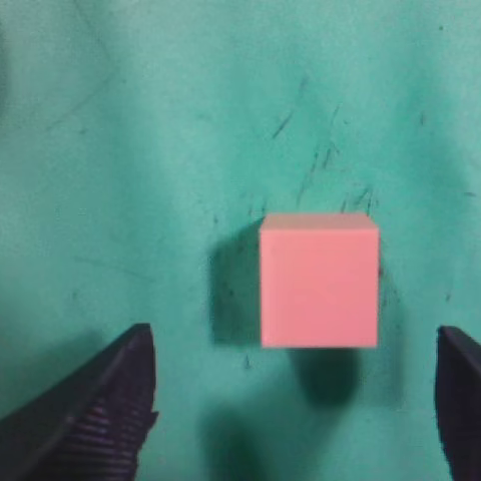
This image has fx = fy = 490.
### Still short of the cube block near <321, 279> after the jaws advance 2cm straight ahead? Format: JSON
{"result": false}

### In the wrist camera image, what side-to-side and up-down translation aligns the tool tip with the cube block near <321, 279>, in cm? Format: JSON Count right and down as positive.
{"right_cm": 0.7, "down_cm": -0.9}

